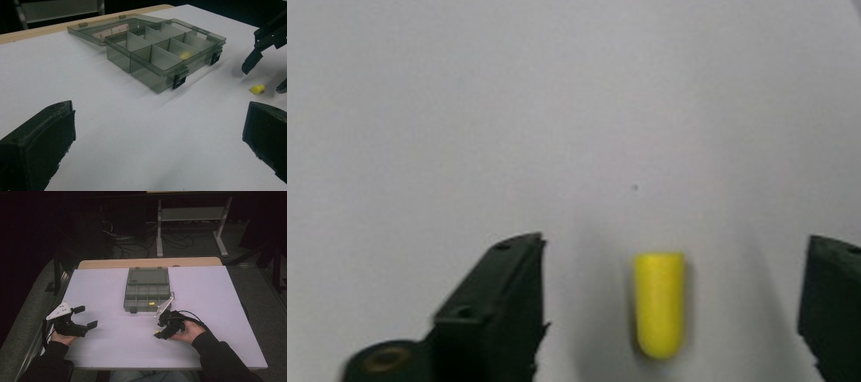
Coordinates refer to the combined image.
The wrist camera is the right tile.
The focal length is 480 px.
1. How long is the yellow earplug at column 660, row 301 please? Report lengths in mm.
~25 mm
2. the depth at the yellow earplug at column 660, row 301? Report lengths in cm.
~11 cm
